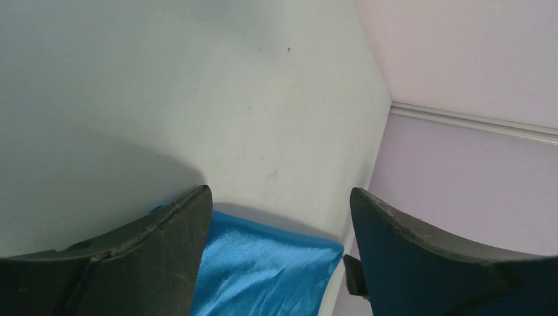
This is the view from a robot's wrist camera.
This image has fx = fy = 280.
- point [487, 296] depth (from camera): 0.053 m
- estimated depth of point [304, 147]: 0.261 m
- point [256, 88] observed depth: 0.167 m
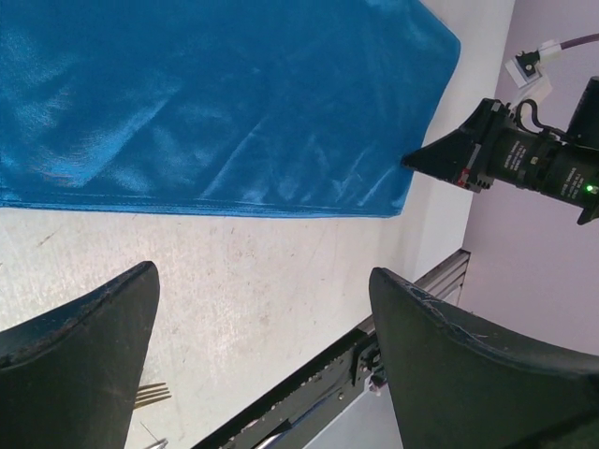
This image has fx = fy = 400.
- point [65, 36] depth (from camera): 0.207 m
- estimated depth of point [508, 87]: 0.719 m
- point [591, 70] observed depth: 0.658 m
